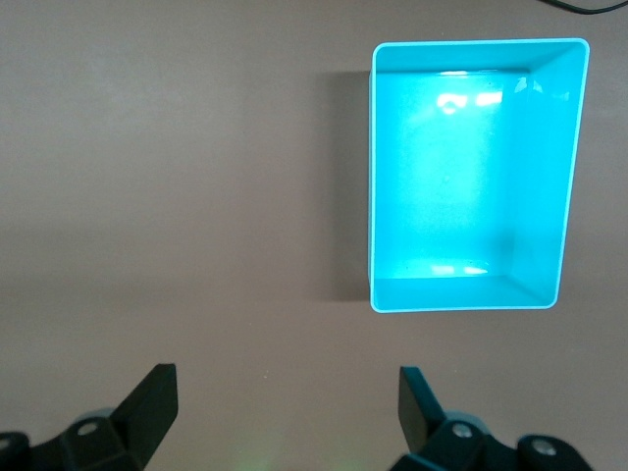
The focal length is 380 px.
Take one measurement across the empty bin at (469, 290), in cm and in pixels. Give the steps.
Real size ~ 32.1 cm
Edge pixels: (477, 309), (479, 41)
Apparent size = sqrt((479 - 477)**2 + (309 - 41)**2) = 268 px
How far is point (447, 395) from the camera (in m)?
0.631
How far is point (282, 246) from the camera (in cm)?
57.2
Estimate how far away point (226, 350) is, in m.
0.611
